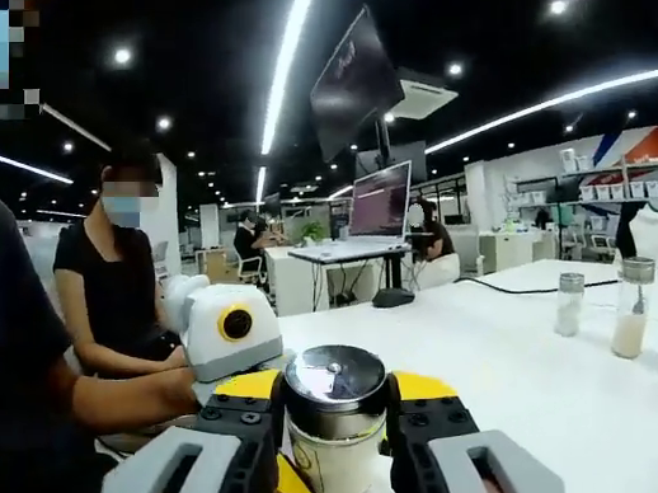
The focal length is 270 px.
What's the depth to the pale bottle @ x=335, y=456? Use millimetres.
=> About 86 millimetres
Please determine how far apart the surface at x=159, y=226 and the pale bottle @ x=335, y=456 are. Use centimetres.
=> About 484.4 centimetres
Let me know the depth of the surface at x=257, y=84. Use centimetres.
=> About 289.7 centimetres
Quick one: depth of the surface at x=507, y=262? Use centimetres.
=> About 289.7 centimetres
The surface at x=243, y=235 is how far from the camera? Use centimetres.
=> About 357.1 centimetres
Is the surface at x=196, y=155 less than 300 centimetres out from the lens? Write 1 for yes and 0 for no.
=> 0
